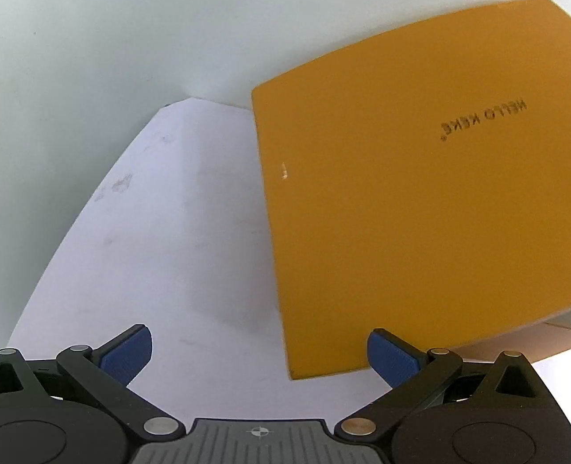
Q1. How far from the camera would you say the white wall at <72, 69> is? Tell me briefly.
A1. Looks like 0.41 m.

Q2. What is the distance between the camera and the spot at pixel <61, 342>? Tell me briefly.
A2. Looks like 0.26 m.

Q3. Can you tell me whether the spot at pixel <14, 112> or the spot at pixel <487, 402> is closer to the camera? Tell me briefly.
A3. The spot at pixel <487, 402> is the nearer one.

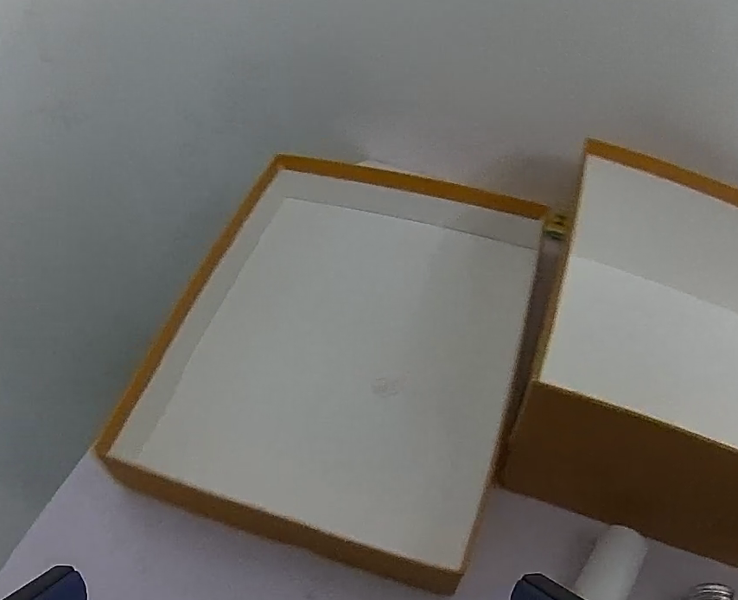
Q4. How far from the camera would you say the lid at <347, 362> is? Tell me briefly.
A4. Looks like 0.46 m.

Q5. What is the distance between the camera and the spot at pixel <145, 102>? Tell me briefly.
A5. Looks like 0.70 m.

Q6. Can you tell me whether the spot at pixel <338, 268> or the spot at pixel <212, 172> is closer to the camera? Tell me briefly.
A6. The spot at pixel <338, 268> is the nearer one.

